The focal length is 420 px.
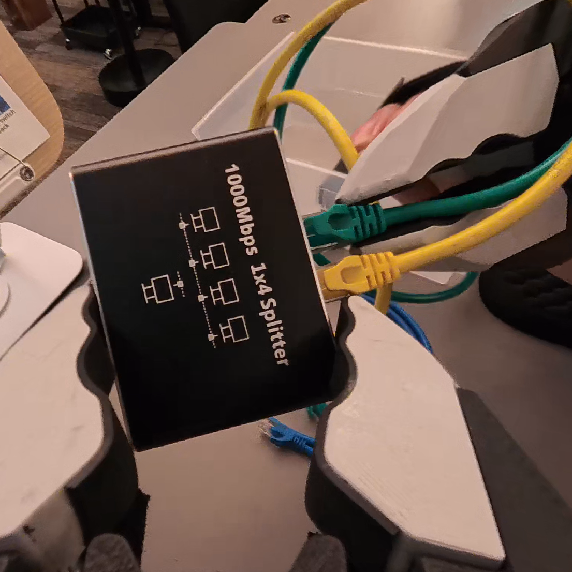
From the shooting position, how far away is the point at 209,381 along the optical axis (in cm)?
11.1

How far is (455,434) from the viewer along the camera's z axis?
0.264 ft

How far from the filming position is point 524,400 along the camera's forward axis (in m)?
0.363

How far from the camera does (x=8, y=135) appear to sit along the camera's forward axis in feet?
1.091

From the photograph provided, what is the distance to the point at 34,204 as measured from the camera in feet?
1.715

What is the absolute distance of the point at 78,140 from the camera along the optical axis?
1825 millimetres

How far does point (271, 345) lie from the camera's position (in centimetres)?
11.6

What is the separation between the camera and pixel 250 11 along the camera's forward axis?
1084 millimetres

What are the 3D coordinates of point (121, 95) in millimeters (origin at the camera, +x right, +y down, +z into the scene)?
(-780, -864, 1910)

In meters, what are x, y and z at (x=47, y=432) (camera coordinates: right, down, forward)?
(-0.045, 0.028, 0.070)

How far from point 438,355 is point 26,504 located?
0.373m

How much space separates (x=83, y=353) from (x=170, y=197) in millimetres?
50

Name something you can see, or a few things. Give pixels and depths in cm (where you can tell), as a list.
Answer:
- yellow ethernet cord [358,273]
- flat black rectangular switch [202,286]: 11.5 cm
- grey tabletop [536,442]: 34.3 cm
- green ethernet cord [345,222]

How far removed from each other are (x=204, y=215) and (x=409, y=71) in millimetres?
467
